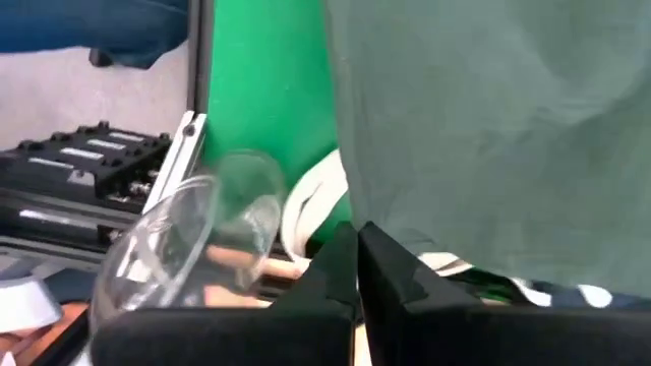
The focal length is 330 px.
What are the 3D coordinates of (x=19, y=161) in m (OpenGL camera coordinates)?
(-0.311, 0.023, -0.333)

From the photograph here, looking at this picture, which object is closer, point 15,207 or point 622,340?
point 622,340

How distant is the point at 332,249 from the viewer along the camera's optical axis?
0.264 ft

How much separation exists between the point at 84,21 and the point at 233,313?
51.0 centimetres

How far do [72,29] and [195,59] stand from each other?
251mm

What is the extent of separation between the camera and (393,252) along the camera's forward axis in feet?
0.259

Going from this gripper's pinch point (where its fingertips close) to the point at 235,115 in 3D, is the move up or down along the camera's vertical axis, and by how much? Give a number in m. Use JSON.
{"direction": "up", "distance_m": 0.079}

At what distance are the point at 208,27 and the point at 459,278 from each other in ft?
1.067

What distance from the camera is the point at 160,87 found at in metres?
1.163

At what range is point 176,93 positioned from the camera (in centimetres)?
116.9

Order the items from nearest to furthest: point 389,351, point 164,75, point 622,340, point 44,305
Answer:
1. point 622,340
2. point 389,351
3. point 44,305
4. point 164,75

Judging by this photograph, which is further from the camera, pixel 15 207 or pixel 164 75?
pixel 164 75

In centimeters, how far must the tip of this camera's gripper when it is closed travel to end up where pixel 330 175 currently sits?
19.6

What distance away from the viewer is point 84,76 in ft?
3.786

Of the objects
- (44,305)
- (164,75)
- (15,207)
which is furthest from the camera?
(164,75)

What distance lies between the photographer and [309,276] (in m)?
0.067

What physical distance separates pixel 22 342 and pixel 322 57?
81.6 cm

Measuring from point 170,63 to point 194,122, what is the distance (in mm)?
1002

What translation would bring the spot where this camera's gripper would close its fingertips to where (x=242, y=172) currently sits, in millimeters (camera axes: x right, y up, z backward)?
(-79, 28, -169)

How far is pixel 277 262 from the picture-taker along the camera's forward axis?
0.307m

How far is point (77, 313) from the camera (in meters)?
0.715

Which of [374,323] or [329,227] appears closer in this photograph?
[374,323]

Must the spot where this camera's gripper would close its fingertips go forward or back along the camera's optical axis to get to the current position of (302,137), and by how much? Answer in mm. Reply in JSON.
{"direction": "forward", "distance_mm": 191}

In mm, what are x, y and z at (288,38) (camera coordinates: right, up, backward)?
(-29, 119, -269)

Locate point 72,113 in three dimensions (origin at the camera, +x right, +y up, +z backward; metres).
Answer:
(-0.931, 0.260, -1.207)

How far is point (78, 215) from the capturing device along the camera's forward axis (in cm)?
31.9

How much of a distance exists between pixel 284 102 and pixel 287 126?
22 mm
